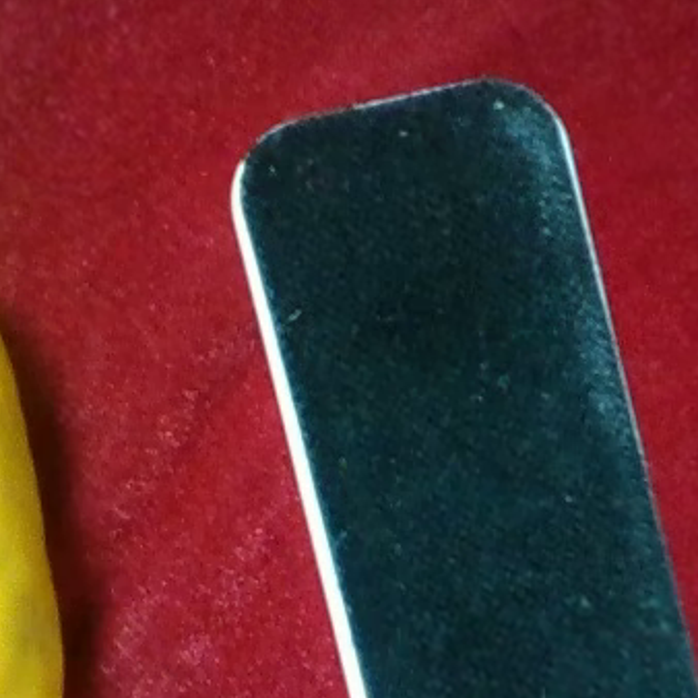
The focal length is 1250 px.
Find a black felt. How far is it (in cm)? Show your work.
Position in the image: (416, 228)
Endpoints: (321, 513), (636, 436)
Span in pixels = √((636 - 321)² + (513 - 436)²) = 324 px
Physical span ≈ 5.3 cm
Distance from the camera = focal length × physical span / span in pixels = 1250 × 5.3 / 324 = 20.4 cm
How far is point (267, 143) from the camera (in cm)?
20.1
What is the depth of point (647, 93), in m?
0.236
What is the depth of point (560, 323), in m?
0.205
